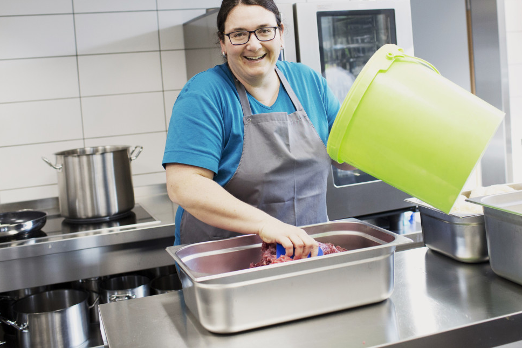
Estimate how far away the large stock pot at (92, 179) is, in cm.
208.2
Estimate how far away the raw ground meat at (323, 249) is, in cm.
108.0
